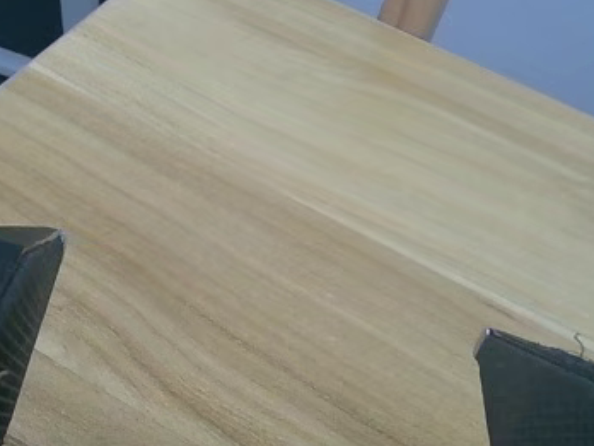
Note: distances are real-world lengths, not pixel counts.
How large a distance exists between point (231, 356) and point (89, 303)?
0.04m

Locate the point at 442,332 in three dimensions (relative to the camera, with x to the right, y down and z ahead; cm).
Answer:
(3.9, 2.9, 18.4)

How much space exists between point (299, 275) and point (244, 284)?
1.6 cm

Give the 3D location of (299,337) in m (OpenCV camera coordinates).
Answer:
(0.000, 0.031, 0.180)

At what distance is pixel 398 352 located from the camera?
178mm

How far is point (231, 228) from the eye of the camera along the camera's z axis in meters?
0.21

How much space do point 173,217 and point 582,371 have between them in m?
0.15

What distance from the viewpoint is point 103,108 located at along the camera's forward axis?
0.24 m

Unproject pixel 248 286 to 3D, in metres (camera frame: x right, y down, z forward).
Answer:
(-0.014, 0.018, 0.191)

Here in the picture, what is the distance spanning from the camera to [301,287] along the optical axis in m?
0.19

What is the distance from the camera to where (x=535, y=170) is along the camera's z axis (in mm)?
227

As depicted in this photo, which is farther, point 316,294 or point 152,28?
point 152,28

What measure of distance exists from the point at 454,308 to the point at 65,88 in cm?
15.9

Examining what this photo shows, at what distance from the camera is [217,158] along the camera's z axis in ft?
0.74

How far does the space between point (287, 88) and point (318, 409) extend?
0.13 m

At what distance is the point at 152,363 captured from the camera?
0.17 metres

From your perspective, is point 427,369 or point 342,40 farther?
point 342,40

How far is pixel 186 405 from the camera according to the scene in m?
0.17

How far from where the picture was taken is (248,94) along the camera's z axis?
247mm

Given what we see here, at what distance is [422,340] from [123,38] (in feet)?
0.56
